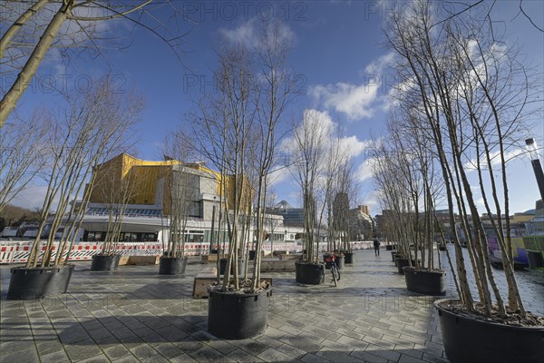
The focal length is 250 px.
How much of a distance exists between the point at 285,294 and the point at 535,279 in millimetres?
15056

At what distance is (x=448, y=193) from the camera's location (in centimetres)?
394

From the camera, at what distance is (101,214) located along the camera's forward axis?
2983 cm

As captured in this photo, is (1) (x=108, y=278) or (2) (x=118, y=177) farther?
(2) (x=118, y=177)

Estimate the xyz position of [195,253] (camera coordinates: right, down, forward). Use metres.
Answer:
(-6.98, 6.56, 22.55)

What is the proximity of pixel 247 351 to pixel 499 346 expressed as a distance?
290 cm

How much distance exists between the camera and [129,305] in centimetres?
553

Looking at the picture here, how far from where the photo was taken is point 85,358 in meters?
3.10

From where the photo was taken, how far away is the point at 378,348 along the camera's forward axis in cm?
356

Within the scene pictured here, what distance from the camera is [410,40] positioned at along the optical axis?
13.5 ft

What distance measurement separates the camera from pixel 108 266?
35.9ft

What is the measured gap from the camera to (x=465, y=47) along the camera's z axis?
13.1ft

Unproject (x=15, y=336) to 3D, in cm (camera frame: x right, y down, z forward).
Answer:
(-384, 232, 371)

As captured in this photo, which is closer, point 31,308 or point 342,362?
point 342,362

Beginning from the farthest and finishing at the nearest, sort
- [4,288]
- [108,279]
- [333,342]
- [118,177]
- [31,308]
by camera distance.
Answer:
[118,177], [108,279], [4,288], [31,308], [333,342]

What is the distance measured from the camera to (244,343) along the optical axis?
3650 millimetres

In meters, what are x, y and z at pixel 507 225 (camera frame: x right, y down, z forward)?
(3.44, 0.64, 3.62)

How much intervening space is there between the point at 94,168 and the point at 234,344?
7.06 meters

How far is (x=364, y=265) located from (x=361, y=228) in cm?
5676

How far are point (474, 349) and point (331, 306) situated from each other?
3412 mm

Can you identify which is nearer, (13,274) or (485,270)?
(485,270)

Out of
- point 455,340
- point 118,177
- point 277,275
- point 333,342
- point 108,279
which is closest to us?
point 455,340

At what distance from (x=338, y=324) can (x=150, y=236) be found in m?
33.0
